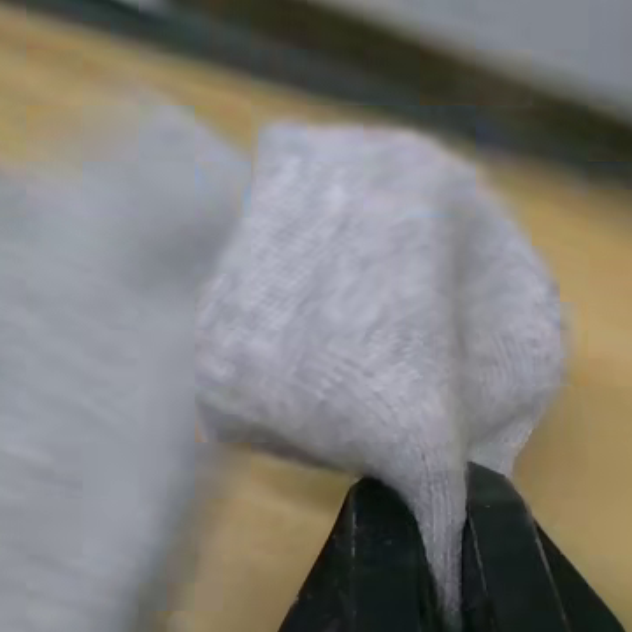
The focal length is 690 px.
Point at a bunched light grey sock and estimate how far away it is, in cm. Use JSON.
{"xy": [381, 344], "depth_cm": 8.1}
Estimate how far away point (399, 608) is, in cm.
6.4
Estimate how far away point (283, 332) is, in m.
0.085
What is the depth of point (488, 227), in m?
0.101
